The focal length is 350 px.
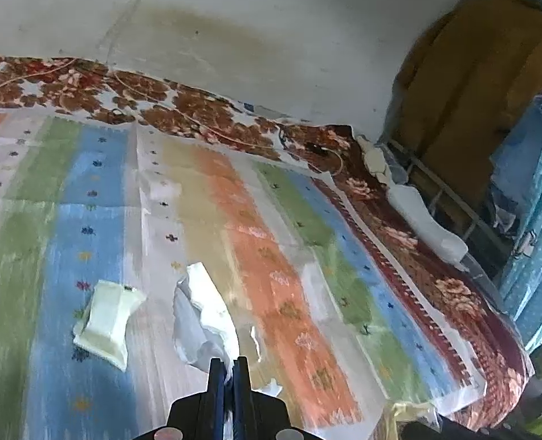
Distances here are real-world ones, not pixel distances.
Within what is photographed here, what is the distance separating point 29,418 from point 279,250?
54.6 centimetres

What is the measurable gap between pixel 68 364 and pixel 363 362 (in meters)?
0.446

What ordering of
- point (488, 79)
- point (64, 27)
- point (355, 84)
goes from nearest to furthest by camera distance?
point (64, 27), point (488, 79), point (355, 84)

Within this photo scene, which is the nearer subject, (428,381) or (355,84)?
(428,381)

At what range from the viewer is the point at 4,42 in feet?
2.797

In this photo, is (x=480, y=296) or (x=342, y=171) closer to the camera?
(x=480, y=296)

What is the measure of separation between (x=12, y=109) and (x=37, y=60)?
334 millimetres

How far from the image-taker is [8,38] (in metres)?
0.851

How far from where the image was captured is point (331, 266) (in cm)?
74.3

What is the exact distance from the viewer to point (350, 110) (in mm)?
1471

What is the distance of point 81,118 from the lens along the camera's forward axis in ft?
2.714

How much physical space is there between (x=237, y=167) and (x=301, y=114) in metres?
0.588

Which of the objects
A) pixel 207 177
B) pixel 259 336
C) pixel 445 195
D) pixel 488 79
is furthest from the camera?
pixel 445 195

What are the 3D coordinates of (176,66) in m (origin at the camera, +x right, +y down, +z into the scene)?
(-0.318, -0.570, 1.158)

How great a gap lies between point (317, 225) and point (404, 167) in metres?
0.779

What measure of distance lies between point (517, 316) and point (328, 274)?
0.783 metres

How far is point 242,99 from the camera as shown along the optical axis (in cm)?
130.9

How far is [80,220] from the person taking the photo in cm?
51.5

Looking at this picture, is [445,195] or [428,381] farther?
[445,195]

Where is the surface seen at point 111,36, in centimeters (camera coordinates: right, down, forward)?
(-51.3, -66.8, 100.9)

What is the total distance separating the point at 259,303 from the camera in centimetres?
54.8

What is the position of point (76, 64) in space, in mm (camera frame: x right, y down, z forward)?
(-640, -578, 997)

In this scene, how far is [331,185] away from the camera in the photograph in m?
1.202
